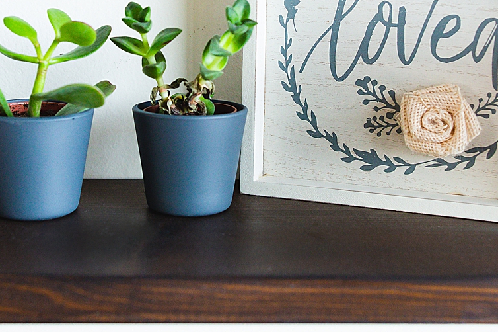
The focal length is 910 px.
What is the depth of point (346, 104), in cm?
65.3
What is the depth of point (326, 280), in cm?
51.5
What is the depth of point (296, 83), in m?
0.662
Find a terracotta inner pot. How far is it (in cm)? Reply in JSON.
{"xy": [216, 110], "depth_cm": 64.4}
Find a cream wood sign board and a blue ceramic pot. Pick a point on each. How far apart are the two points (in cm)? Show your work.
Cream wood sign board: at (419, 28), depth ~ 63.5 cm
Blue ceramic pot: at (32, 160), depth ~ 59.6 cm
Difference in the image plane ~ 27.4 cm
Depth difference = 63.5 - 59.6 = 3.9 cm
Total distance = sqrt(difference in the image plane**2 + depth difference**2) = sqrt(27.4**2 + 3.9**2) = 27.7 cm
